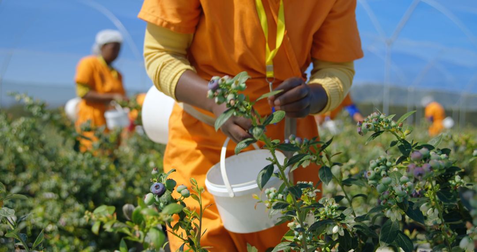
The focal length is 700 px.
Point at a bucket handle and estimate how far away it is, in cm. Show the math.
Position in the image: (223, 166)
Endpoints: (228, 195), (229, 137)
Span in pixels = sqrt((229 - 228)^2 + (195 - 137)^2) = 58 px
Real span: about 14.1 cm
Depth = focal length * real span / span in pixels = 700 * 14.1 / 58 = 170.2 cm
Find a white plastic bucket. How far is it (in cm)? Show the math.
Position in the image: (241, 190)
Endpoints: (229, 138), (245, 233)
Span in pixels = sqrt((245 - 229)^2 + (233 - 138)^2) = 96 px
Real span: about 24.4 cm
Depth = focal length * real span / span in pixels = 700 * 24.4 / 96 = 177.9 cm
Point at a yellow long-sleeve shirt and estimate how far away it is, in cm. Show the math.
Position in the image: (177, 63)
Endpoints: (144, 53), (350, 83)
Span in pixels = sqrt((350 - 144)^2 + (83 - 53)^2) = 208 px
Real span: about 59.4 cm
Depth = focal length * real span / span in pixels = 700 * 59.4 / 208 = 199.9 cm
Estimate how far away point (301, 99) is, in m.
1.84
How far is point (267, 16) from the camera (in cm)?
193.6
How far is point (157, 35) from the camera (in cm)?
198.2
